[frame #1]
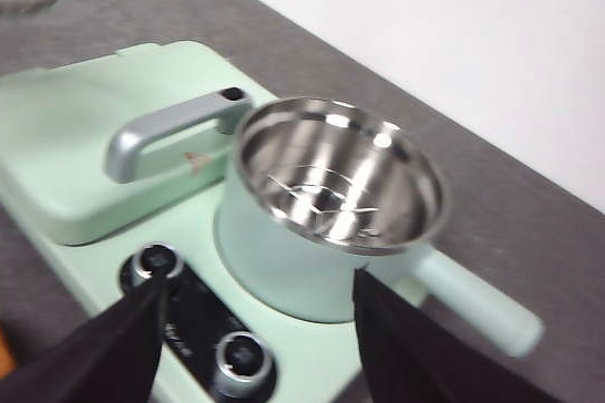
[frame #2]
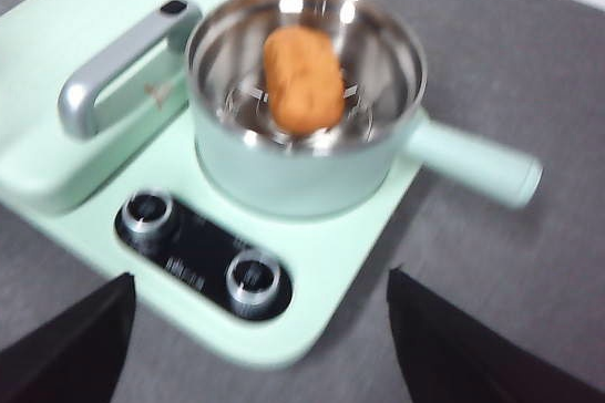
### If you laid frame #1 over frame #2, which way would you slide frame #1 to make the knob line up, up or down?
up

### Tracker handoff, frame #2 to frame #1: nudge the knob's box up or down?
down

